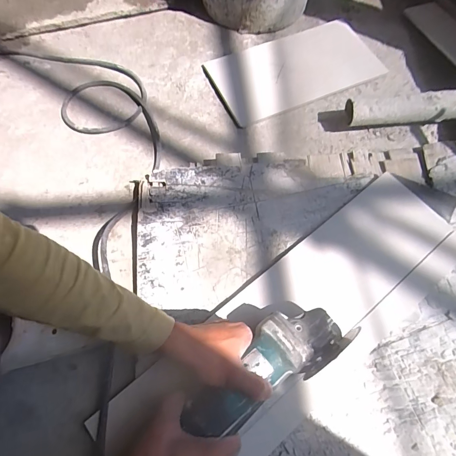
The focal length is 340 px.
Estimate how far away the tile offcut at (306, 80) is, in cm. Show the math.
Edges: (220, 97), (364, 43)
Actual span ≈ 33.4 cm
Span in pixels = √((364 − 220)² + (97 − 43)²) = 154 px
Distance = focal length × actual span ÷ span in pixels = 340 × 33.4 ÷ 154 = 73.7 cm
